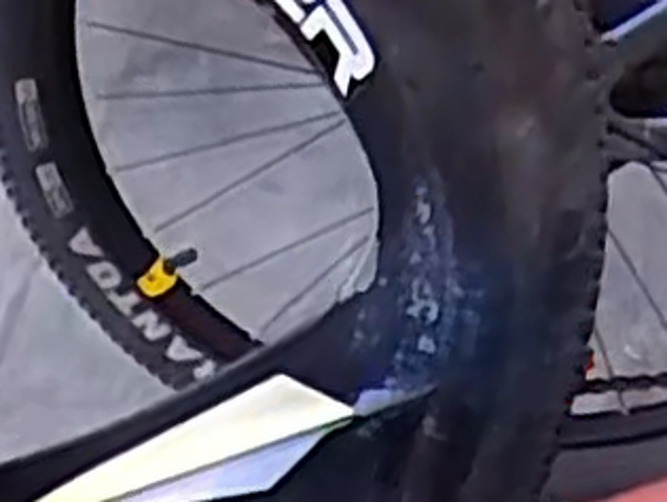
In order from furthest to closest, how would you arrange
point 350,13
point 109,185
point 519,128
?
point 109,185
point 519,128
point 350,13

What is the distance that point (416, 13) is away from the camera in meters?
0.36

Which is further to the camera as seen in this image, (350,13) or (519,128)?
(519,128)

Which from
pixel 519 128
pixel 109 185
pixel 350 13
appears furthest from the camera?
pixel 109 185

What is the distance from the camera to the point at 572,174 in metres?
0.42

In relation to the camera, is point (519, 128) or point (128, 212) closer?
point (519, 128)

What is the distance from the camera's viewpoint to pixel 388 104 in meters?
0.39

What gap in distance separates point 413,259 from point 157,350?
46.1cm

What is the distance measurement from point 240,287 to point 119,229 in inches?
3.65

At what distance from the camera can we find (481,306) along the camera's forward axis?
444 millimetres

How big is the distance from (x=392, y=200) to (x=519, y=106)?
0.05 m

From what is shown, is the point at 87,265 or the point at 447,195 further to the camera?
the point at 87,265

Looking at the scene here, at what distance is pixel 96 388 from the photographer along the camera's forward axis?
1043 mm

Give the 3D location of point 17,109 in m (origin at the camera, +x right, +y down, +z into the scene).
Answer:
(-0.180, -0.081, 0.764)

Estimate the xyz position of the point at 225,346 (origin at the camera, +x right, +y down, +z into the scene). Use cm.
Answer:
(-7.0, 6.1, 87.5)

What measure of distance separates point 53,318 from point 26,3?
451mm

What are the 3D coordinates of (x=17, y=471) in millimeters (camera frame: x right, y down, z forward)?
(-87, 61, 374)

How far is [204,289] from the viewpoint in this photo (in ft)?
2.90

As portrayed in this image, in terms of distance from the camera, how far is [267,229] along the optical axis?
0.85 m

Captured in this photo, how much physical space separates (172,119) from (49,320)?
39.1cm

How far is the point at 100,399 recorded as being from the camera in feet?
3.37

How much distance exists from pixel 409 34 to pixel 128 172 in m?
0.48

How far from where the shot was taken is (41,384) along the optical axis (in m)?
1.08
